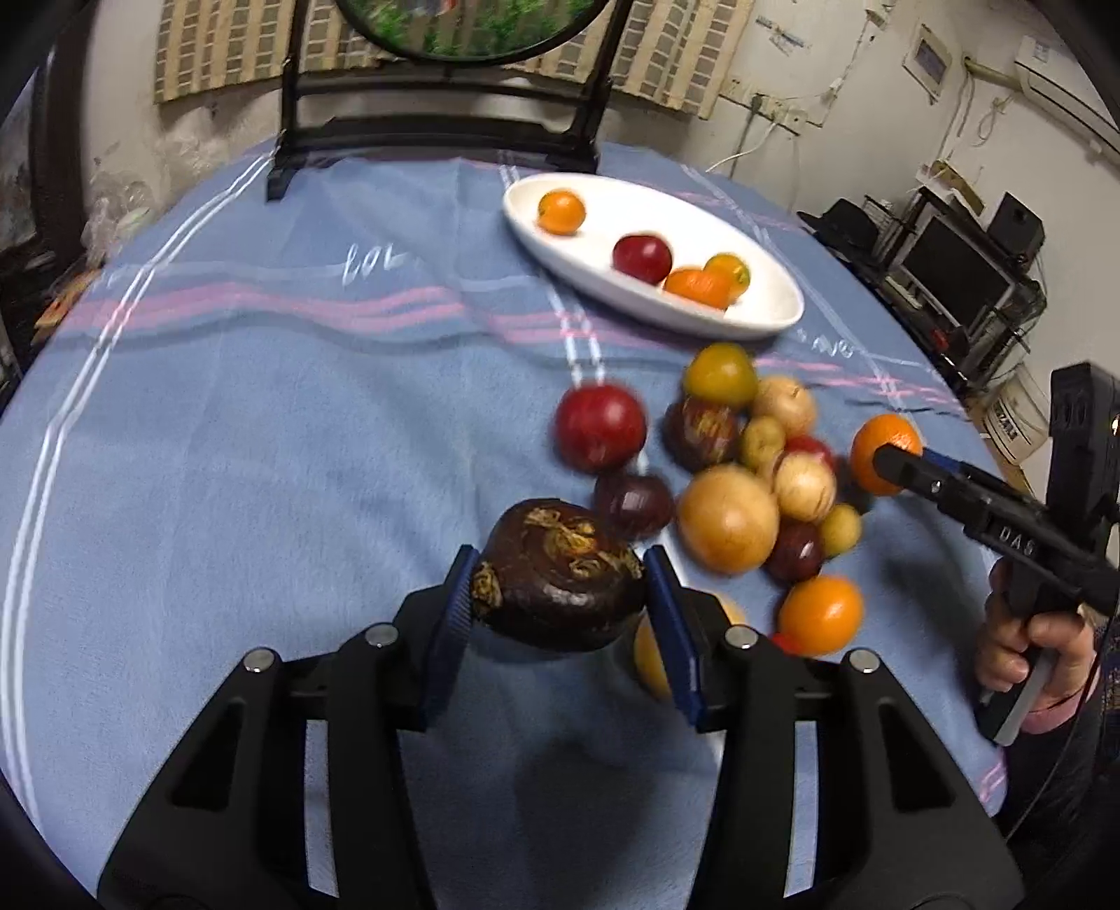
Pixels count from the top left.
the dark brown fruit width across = 0.044 m
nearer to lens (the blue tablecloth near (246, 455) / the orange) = the blue tablecloth
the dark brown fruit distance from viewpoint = 0.101 m
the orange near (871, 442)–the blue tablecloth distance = 0.300 m
